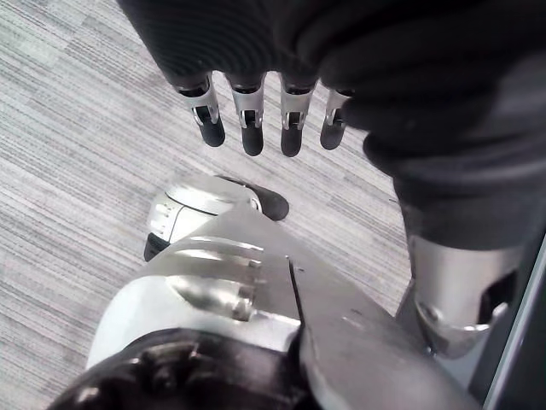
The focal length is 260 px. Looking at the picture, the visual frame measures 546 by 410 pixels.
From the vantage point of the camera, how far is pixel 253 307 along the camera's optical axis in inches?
4.24

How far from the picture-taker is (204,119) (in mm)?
150

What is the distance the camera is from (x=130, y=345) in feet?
0.297

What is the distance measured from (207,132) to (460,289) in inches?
5.85

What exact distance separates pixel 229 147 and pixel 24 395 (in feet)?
2.202

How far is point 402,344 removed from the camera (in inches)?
4.53

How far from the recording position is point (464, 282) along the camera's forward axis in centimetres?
7.8

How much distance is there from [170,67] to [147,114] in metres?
0.577

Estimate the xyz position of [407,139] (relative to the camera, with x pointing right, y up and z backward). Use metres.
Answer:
(0.030, 0.018, -0.063)

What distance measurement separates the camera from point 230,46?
0.078 metres

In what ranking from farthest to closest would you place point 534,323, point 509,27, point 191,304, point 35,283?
point 35,283 → point 534,323 → point 191,304 → point 509,27

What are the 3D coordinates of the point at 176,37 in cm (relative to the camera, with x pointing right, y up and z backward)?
(-3.0, 5.1, -7.5)

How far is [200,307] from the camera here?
10.7cm

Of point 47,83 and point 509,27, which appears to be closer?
point 509,27

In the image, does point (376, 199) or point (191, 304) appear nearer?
point (191, 304)

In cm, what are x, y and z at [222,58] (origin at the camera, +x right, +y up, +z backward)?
(-1.9, 5.0, -8.4)

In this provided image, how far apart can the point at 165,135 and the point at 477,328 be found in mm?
632

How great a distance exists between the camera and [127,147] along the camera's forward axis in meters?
0.571

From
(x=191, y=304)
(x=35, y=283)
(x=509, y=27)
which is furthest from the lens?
(x=35, y=283)

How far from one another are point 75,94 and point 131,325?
2.197 ft

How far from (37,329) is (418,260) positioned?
73.7cm

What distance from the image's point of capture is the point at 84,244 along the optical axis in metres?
0.549

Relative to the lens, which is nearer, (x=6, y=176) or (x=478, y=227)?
(x=478, y=227)
